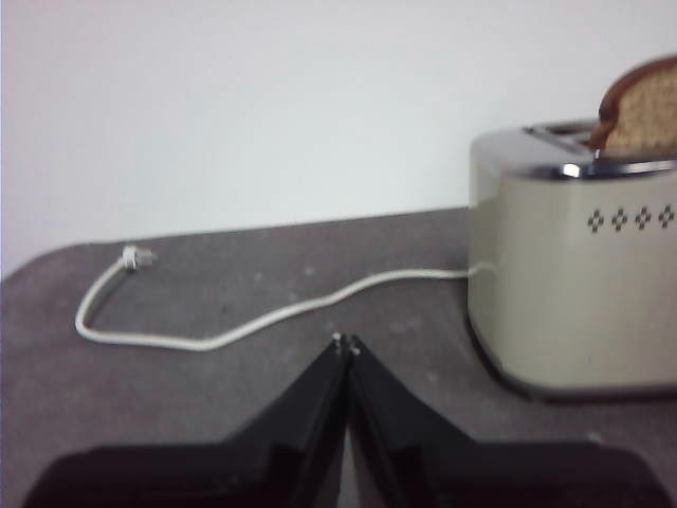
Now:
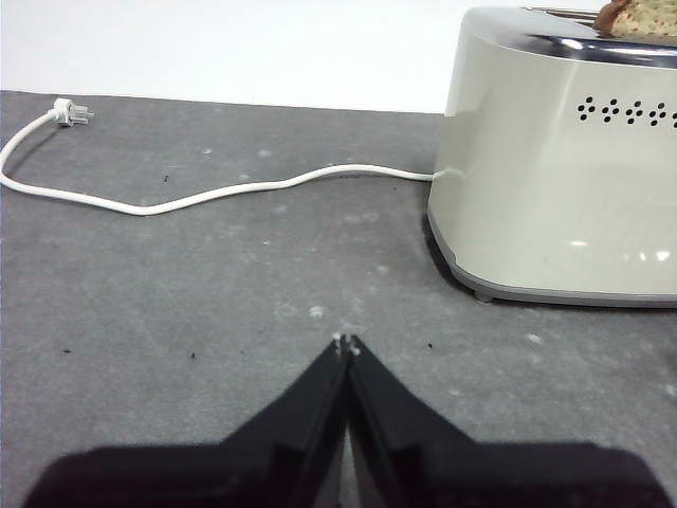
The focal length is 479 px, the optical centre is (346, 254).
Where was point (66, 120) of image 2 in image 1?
[133, 265]
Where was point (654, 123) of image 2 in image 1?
[664, 225]
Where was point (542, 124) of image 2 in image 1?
[557, 238]
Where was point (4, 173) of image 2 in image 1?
[84, 323]
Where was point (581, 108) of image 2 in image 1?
[590, 221]
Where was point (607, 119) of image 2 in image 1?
[618, 227]
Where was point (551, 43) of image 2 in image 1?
[550, 171]
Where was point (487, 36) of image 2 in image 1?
[492, 165]
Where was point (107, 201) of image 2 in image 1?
[174, 341]
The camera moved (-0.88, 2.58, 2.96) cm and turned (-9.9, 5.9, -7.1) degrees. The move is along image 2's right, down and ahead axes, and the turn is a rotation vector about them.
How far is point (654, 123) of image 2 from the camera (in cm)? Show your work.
Match in image 1: (664, 225)
Lens distortion: small
Without the rotation = (664, 225) rotated by (9.9, -5.9, 7.1) degrees = (608, 180)
Disparity in y = 180 − 123 = 57 px
Pixels from centre = 180 − 254 = -74 px
Depth = (focal length × move down − pixels from centre × move ahead) ÷ disparity = (479 × 2.58 − (-74) × 2.96) ÷ 57 = (1235.82 − (-219.04)) ÷ 57 = 1454.86 ÷ 57 = 25.5 cm
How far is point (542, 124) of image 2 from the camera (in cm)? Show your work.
Match in image 1: (557, 238)
Lens distortion: small
Without the rotation = (557, 238) rotated by (9.9, -5.9, 7.1) degrees = (509, 179)
Disparity in y = 179 − 124 = 55 px
Pixels from centre = 179 − 254 = -75 px
Depth = (focal length × move down − pixels from centre × move ahead) ÷ disparity = (479 × 2.58 − (-75) × 2.96) ÷ 55 = (1235.82 − (-222)) ÷ 55 = 1457.82 ÷ 55 = 26.5 cm
